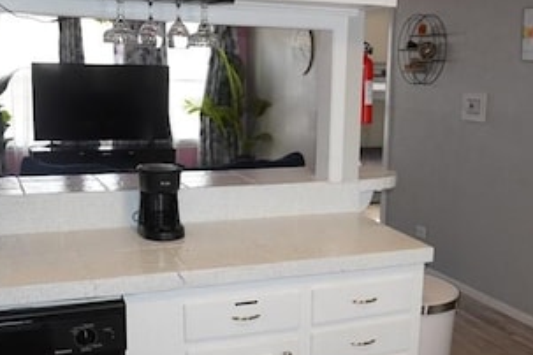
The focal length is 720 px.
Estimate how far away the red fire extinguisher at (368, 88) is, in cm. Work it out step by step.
Endpoints: (369, 43), (367, 125)
Actual span ≈ 37.4 cm
Apparent span = √((369 − 367)² + (125 − 43)²) = 82 px
Depth = focal length × actual span ÷ apparent span = 720 × 37.4 ÷ 82 = 328.4 cm
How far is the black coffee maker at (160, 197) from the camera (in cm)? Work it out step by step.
Endpoints: (160, 163), (160, 241)
Actual span ≈ 28.0 cm
Apparent span = 241 − 163 = 78 px
Depth = focal length × actual span ÷ apparent span = 720 × 28.0 ÷ 78 = 258.5 cm
